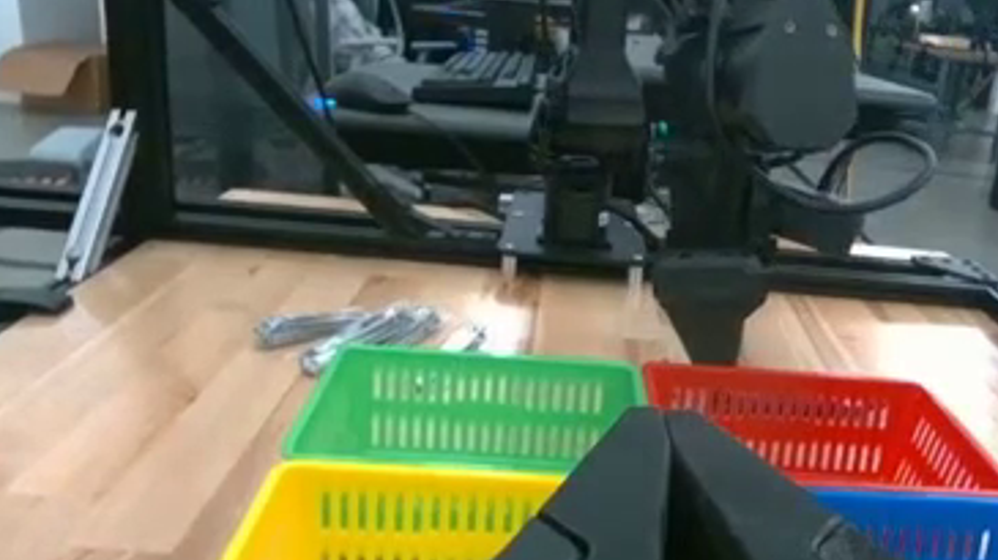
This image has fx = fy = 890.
**Question:** Quick check: fingertips to the green tray at <414, 405>, along the approach axis, how far (meters)? A rough figure will do. Just the number.
**Answer:** 0.31

**Question:** Find: distance between gripper tips and the red tray at <851, 432>. Report lengths in meters. A rough figure will do. Just the number.
**Answer:** 0.39

**Question:** How far should the hand move laterally to line up with the green tray at <414, 405> (meters)? A rough figure will do.
**Answer:** left: 0.10

